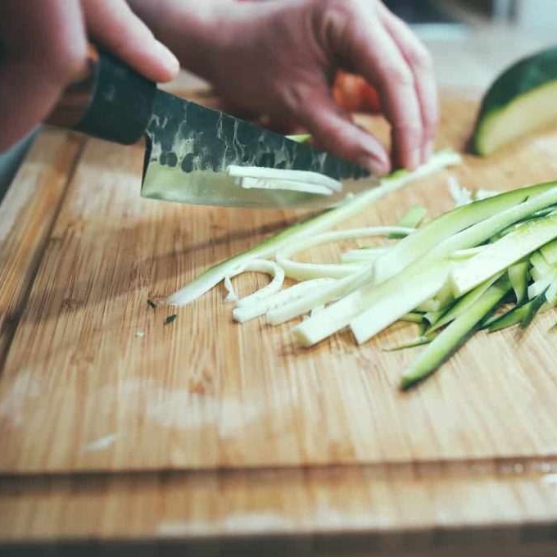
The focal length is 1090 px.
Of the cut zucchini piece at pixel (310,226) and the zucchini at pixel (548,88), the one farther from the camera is the zucchini.
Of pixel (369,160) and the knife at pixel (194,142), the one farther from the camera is pixel (369,160).
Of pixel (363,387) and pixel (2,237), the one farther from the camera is pixel (2,237).
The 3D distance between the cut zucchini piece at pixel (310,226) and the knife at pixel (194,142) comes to 6.5 centimetres.
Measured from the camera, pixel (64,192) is 48.3 centimetres away.
